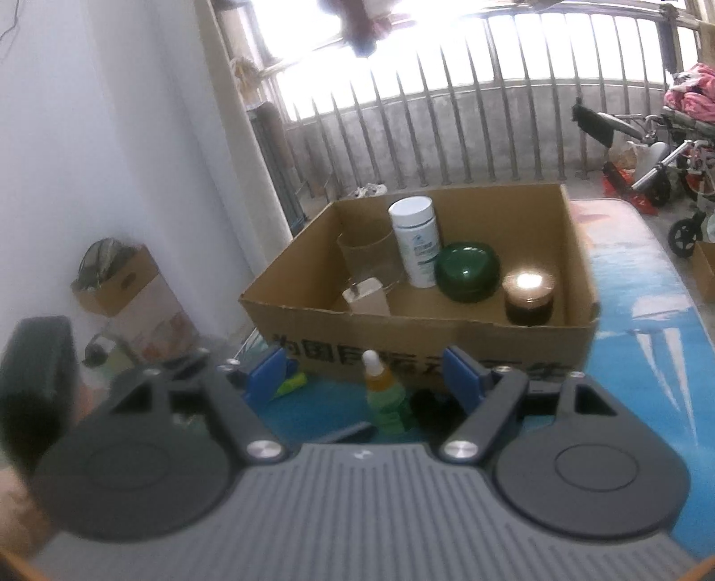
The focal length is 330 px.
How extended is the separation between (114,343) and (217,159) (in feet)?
3.05

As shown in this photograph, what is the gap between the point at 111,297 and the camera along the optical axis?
3.482ft

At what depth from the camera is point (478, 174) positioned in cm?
181.2

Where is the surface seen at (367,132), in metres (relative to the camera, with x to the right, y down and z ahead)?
(0.012, -0.942, 1.987)

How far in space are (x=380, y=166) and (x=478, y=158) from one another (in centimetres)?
63.3

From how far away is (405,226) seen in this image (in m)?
0.40

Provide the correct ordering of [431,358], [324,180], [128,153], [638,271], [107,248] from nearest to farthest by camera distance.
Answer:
[431,358]
[638,271]
[128,153]
[107,248]
[324,180]

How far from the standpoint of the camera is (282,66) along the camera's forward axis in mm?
2053

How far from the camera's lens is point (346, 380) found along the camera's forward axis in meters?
0.35

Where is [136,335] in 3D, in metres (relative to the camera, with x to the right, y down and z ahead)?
(-0.981, 0.236, 1.173)

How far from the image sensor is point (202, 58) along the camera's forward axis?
2.852ft

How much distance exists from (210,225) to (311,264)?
3.168 feet

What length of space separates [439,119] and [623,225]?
62.15 inches

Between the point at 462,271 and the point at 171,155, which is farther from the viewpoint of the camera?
the point at 171,155

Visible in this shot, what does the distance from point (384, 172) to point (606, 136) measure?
136.9 cm

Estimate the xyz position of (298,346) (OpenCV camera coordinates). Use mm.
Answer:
(-72, 71, 349)

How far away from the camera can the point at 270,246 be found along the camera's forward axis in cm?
135.2

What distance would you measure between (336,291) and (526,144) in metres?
1.65

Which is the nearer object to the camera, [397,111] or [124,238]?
[124,238]

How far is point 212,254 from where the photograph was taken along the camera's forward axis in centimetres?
125.5

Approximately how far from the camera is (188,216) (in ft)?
3.73

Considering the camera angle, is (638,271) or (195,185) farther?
(195,185)

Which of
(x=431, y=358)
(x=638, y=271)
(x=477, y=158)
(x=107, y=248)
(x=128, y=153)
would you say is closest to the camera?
(x=431, y=358)
